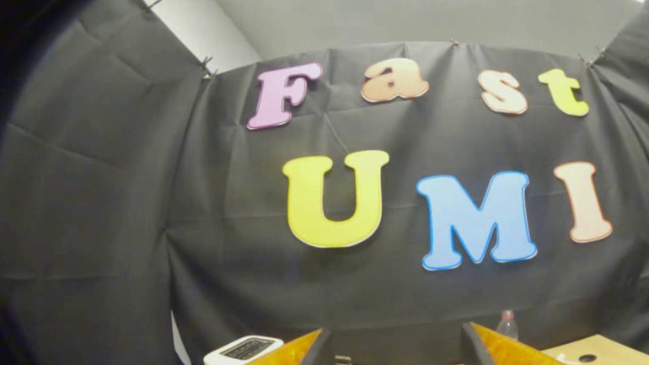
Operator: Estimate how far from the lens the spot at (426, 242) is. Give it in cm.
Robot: 75.2cm
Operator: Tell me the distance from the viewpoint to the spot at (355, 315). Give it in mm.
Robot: 729mm
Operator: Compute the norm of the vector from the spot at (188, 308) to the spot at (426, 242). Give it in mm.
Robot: 943mm
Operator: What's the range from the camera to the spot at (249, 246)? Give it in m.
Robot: 0.886m
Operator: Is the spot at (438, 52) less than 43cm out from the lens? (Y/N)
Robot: N
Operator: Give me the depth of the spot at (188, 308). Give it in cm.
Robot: 86.4cm
